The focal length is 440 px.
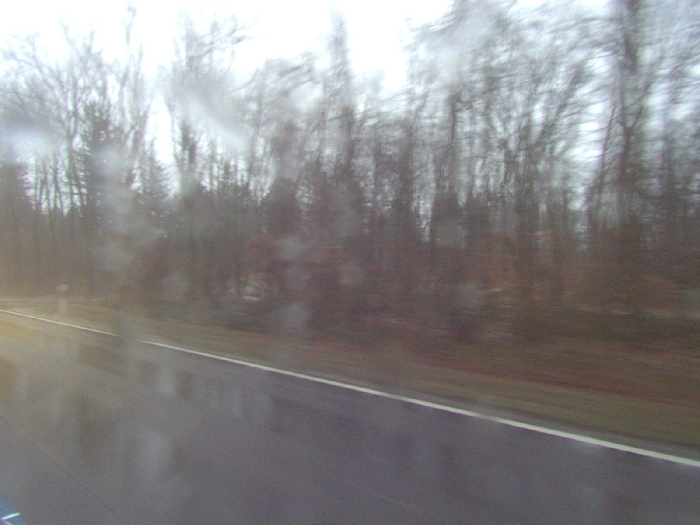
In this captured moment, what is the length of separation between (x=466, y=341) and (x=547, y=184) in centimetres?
556

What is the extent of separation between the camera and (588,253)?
15.0 metres

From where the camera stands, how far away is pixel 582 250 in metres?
14.7

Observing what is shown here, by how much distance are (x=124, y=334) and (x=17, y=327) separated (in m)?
3.74

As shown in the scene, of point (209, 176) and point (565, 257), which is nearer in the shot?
point (565, 257)

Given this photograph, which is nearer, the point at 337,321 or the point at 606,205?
the point at 606,205

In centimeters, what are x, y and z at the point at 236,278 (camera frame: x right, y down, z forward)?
(-1400, 198, 5285)

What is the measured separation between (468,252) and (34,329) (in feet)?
39.3

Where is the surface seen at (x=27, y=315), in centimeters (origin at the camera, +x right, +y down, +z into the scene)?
(-1224, 195, 1579)

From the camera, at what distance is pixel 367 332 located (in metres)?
15.3

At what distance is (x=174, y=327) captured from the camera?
14188 mm

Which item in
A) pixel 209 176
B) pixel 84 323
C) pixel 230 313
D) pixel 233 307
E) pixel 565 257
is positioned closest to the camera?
pixel 84 323

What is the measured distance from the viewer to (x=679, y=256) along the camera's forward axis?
44.9 ft

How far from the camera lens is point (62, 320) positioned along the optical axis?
13972 mm

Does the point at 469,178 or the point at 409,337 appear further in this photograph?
the point at 409,337

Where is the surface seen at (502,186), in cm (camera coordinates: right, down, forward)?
(434, -212, 1280)

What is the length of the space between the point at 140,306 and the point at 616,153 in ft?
68.3

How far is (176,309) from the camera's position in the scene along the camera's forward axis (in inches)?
759

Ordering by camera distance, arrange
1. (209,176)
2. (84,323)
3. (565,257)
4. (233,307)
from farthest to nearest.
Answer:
1. (209,176)
2. (233,307)
3. (565,257)
4. (84,323)

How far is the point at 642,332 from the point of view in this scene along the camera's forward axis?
15.7 m

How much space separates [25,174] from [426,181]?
4767 centimetres

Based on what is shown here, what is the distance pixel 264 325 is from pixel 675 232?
12.6m

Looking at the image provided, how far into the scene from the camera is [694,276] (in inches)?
974
